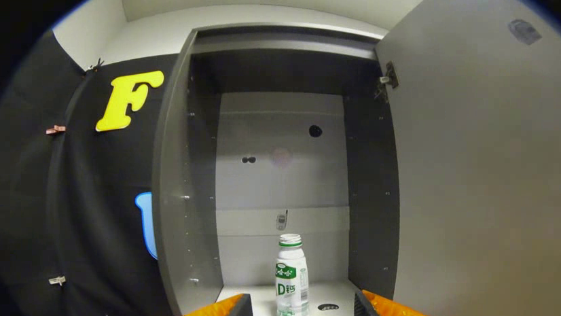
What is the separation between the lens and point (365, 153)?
0.471m

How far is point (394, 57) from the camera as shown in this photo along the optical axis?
313 mm

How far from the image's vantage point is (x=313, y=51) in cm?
36.7

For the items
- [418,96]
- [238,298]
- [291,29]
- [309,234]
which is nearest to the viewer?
[238,298]

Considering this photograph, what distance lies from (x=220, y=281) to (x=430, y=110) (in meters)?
0.611

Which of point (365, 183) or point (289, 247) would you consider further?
point (365, 183)

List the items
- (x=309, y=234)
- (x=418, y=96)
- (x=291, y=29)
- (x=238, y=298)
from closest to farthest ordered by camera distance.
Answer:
(x=238, y=298), (x=418, y=96), (x=291, y=29), (x=309, y=234)

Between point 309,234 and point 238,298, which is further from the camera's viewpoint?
point 309,234

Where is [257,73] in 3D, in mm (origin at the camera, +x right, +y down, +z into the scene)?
(-57, -229, 483)

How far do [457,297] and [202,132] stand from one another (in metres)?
0.550

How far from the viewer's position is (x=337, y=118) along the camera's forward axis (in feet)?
2.087

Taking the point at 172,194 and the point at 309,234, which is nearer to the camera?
the point at 172,194

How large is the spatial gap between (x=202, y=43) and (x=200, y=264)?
0.482m

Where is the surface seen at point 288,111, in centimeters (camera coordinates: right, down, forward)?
(2.1, -15.8, 62.7)

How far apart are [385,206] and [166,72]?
98.1cm

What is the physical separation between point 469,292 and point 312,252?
1.456 ft

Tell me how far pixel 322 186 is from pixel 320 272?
0.277 metres

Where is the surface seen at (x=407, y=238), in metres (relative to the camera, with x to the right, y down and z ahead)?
(0.199, 0.138, 0.276)

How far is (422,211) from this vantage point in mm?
248

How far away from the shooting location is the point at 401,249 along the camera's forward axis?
0.287 m

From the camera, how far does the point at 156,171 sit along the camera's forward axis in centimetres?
25.5

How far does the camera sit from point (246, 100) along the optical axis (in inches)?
24.53

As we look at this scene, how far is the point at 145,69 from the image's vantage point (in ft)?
2.508
